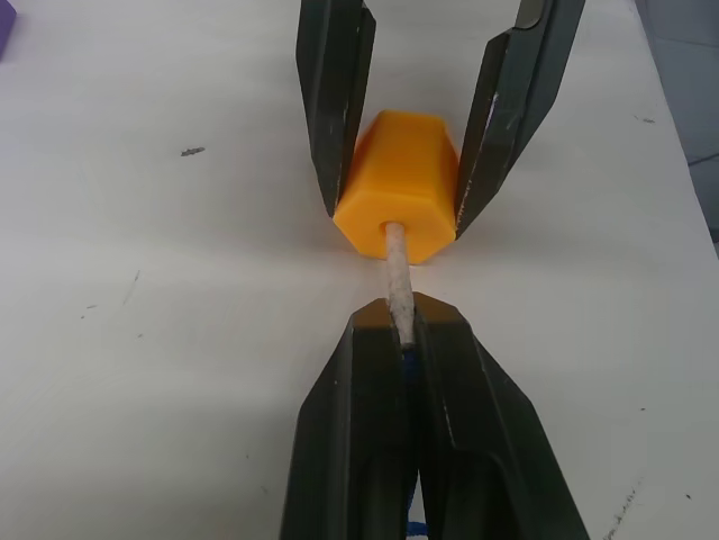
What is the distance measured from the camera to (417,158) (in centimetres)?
11.1

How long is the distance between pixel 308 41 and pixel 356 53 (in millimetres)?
12

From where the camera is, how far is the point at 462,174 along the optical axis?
0.357 feet

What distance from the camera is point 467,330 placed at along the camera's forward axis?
76 mm

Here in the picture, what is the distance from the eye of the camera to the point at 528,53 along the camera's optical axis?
0.295 ft

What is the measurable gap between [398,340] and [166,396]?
67mm

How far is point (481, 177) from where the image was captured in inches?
4.06

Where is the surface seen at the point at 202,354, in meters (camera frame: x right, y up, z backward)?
(-0.040, -0.022, -0.113)

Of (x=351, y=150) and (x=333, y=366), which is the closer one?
(x=333, y=366)

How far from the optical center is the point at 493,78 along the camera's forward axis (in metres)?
0.09

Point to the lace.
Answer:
[397, 282]

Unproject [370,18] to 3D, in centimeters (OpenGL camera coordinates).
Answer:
(0.2, 5.4, -9.4)

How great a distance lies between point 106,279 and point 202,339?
0.119ft

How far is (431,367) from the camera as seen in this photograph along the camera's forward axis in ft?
0.22

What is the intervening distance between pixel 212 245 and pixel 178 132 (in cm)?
5.0

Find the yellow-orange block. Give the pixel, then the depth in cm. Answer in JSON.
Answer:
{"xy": [401, 186], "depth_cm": 10.6}

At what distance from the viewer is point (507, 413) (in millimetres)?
63
